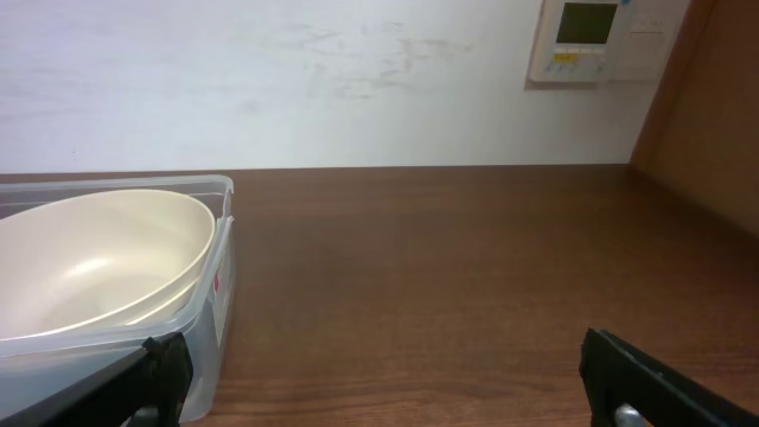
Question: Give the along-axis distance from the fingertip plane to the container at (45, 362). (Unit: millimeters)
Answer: 63 mm

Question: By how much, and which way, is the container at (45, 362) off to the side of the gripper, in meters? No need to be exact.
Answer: 0.16 m to the left

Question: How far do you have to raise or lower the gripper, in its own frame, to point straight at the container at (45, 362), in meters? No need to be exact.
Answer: 0.07 m down

